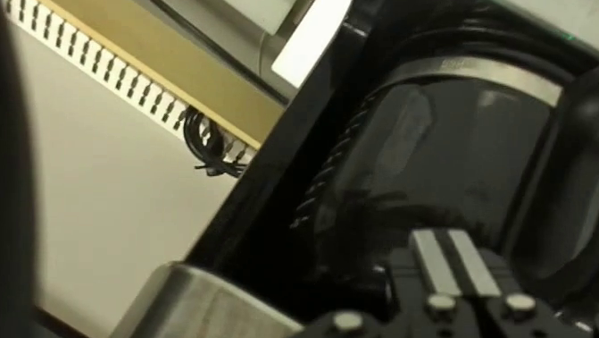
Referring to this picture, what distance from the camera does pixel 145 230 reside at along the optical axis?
1.957 feet

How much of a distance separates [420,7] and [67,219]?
0.382 m

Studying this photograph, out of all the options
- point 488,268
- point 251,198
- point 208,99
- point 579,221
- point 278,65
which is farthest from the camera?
point 208,99

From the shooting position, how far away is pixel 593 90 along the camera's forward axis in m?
0.267

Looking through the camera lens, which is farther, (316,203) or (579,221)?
(316,203)

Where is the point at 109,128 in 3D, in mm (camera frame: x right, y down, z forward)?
(-180, -38, 633)

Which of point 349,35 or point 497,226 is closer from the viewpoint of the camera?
point 497,226

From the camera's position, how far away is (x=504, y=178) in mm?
277

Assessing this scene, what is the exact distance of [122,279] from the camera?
56.9cm

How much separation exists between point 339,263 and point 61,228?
0.369 meters

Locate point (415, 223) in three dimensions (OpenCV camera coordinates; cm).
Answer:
(5.0, 2.3, 27.7)

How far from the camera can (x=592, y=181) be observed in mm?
267

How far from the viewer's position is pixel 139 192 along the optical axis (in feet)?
2.007

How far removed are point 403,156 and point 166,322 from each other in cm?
13.5

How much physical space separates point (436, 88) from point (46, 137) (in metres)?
0.423

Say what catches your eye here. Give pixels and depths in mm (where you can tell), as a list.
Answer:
- silver band (196, 330)
- carafe (446, 143): 293 mm

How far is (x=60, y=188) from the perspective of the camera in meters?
0.592

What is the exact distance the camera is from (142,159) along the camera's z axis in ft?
2.062
